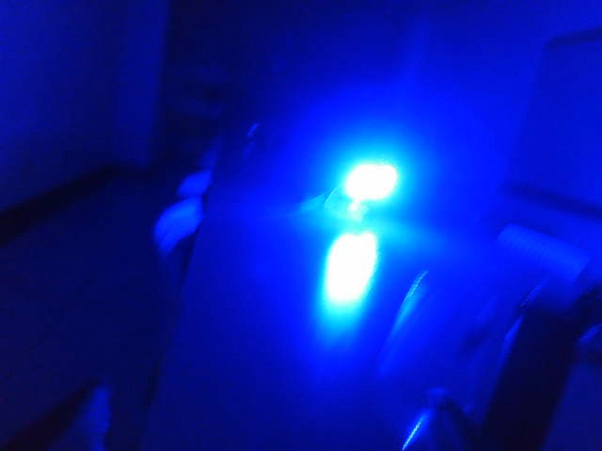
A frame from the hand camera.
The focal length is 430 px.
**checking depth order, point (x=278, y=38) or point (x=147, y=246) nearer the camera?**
Point (x=278, y=38)

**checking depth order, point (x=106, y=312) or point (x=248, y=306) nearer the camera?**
Point (x=248, y=306)

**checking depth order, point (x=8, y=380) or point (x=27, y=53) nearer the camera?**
Point (x=8, y=380)

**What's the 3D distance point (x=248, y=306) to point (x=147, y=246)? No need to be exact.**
About 8 feet

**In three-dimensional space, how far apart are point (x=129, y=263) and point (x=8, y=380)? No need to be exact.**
About 4 feet

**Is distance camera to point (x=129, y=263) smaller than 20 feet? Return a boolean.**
True

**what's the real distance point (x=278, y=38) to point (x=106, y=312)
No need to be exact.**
About 5 feet

